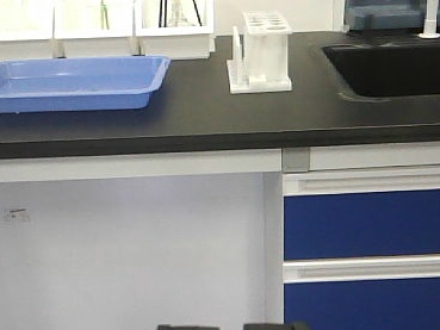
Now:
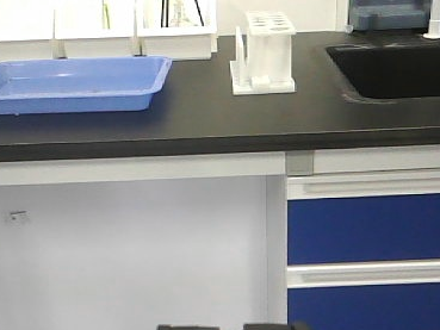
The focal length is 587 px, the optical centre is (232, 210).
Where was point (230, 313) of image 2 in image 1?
[228, 311]
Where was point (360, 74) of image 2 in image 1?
[356, 73]
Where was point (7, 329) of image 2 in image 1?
[7, 326]
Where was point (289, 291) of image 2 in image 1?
[285, 286]
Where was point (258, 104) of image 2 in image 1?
[255, 102]
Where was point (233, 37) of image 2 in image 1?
[230, 37]
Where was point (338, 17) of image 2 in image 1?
[334, 17]
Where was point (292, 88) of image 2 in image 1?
[289, 87]
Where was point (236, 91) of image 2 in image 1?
[233, 89]
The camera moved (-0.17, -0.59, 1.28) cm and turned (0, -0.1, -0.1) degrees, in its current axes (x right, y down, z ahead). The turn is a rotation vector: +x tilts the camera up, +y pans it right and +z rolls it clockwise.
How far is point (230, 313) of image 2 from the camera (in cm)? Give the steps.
Match in image 1: (228, 311)
Lens distortion: small
With the camera's turn undone = (228, 311) rotated by (0, 0.1, 0.1) degrees = (229, 311)
Disparity in y = 311 - 313 = -2 px, too small to triangulate
Estimated depth ≈ 133.1 cm
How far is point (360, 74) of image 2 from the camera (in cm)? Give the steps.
Match in image 1: (356, 73)
Lens distortion: small
With the camera's turn undone = (356, 73) rotated by (0, 0.1, 0.1) degrees = (357, 73)
Disparity in x = 357 - 360 = -3 px, too small to triangulate
Estimated depth ≈ 124.7 cm
